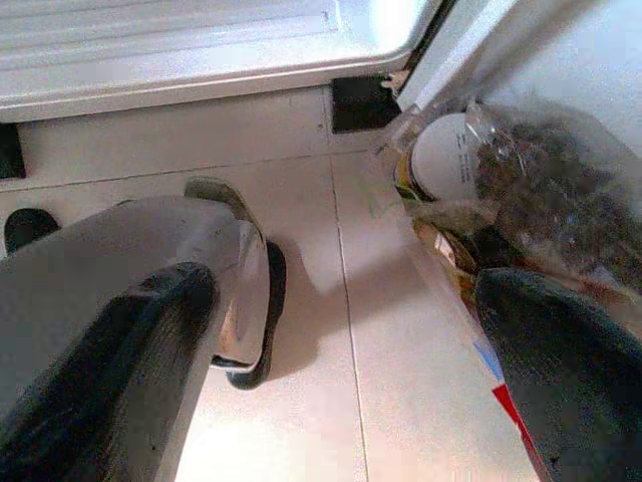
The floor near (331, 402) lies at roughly 23.2 in from the camera.
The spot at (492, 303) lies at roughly 3.7 in from the camera.
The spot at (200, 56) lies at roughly 18.3 in from the camera.
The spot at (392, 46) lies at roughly 16.6 in from the camera.
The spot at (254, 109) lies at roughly 22.1 in from the camera.
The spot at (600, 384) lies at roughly 2.5 in from the camera.
